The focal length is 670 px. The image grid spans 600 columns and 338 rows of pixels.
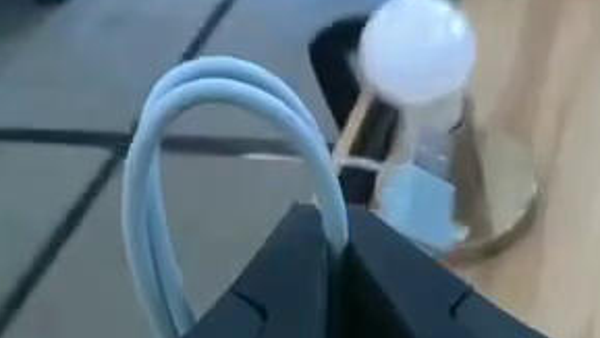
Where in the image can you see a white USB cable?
(216, 77)

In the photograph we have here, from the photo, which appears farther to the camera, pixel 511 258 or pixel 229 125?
pixel 229 125

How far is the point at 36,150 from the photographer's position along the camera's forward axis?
2443 millimetres

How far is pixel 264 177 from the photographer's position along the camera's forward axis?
187.1cm

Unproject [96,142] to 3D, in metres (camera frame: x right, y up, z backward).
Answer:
(-0.710, 0.095, -2.311)

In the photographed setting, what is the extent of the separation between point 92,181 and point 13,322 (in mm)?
514

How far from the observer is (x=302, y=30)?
7.608 ft

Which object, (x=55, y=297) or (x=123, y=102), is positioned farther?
(x=123, y=102)

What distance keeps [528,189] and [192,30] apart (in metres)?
2.368

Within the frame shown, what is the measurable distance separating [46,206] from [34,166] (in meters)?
0.264

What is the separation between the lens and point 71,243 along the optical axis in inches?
77.85

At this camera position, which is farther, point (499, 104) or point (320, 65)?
point (320, 65)

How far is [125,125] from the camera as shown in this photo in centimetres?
231.6

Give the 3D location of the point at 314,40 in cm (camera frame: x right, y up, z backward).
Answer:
(1.2, 10.7, -55.4)

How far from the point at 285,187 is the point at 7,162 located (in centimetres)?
124.4

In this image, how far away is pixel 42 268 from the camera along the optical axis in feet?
6.402

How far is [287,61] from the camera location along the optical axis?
221.8 cm

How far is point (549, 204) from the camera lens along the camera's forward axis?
0.408 meters
